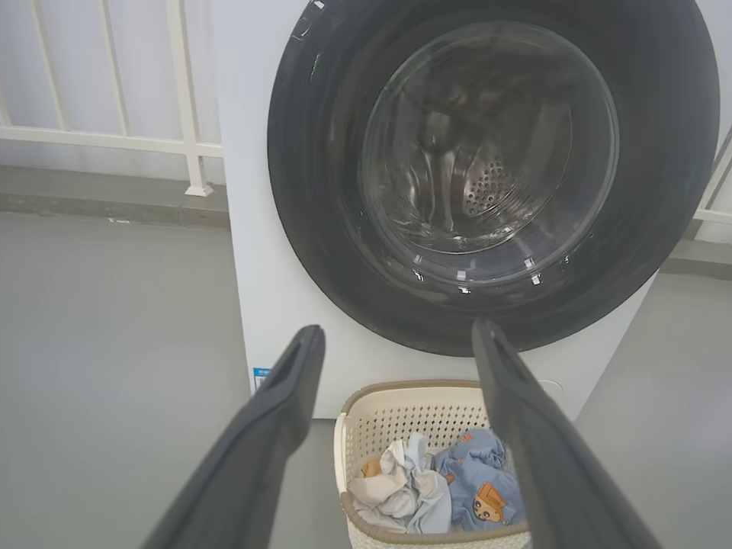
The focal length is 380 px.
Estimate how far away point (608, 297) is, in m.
0.476
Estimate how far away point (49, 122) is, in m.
1.102
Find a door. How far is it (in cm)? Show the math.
Pixel: (303, 191)
Endpoints: (270, 178), (708, 178)
Apparent size = 708 − 270 = 438 px
Actual size ≈ 46.7 cm
Depth = focal length × actual size / apparent size = 380 × 46.7 / 438 = 40.5 cm
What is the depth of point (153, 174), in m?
1.259
